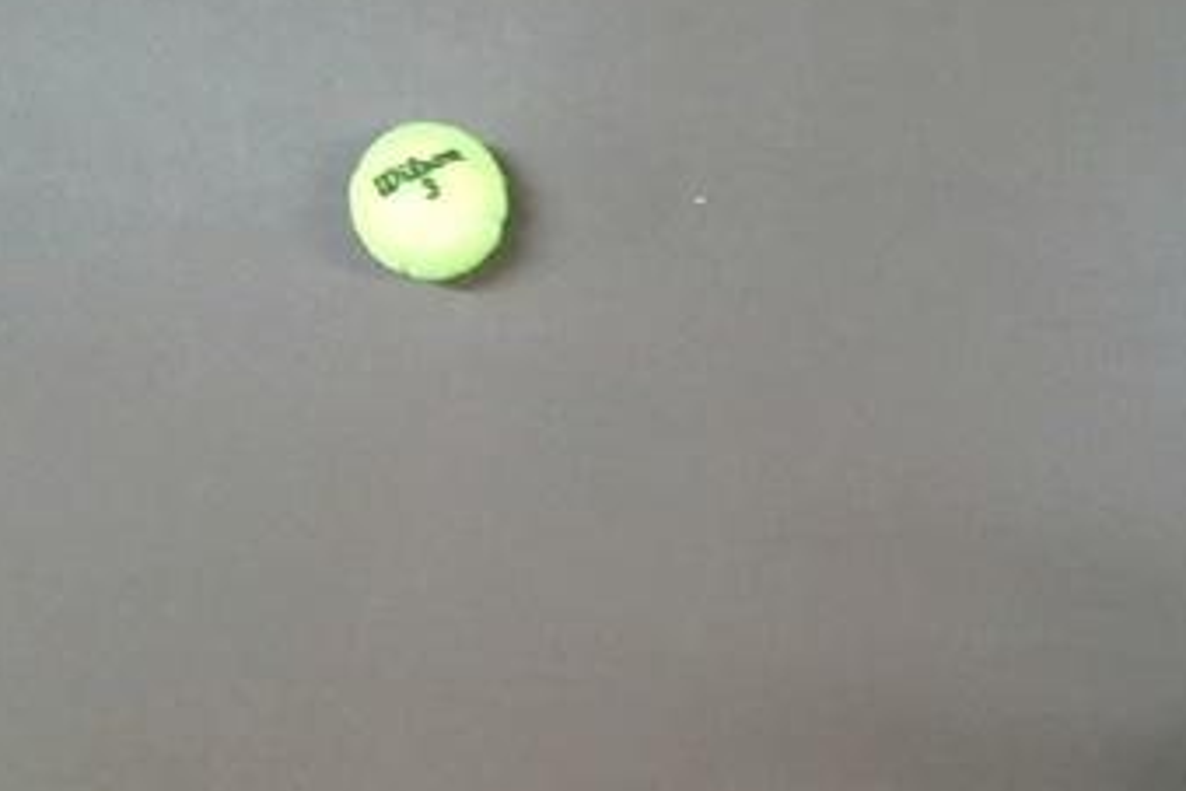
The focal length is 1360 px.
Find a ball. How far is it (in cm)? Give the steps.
Pixel: (428, 197)
Endpoints: (351, 201), (505, 201)
Size in pixels = 505 - 351 = 154 px
Actual size: about 6.8 cm
Depth = focal length * actual size / size in pixels = 1360 * 6.8 / 154 = 60.1 cm
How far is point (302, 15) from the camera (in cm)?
63.3
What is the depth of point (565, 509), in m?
0.66
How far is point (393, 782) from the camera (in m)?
0.69
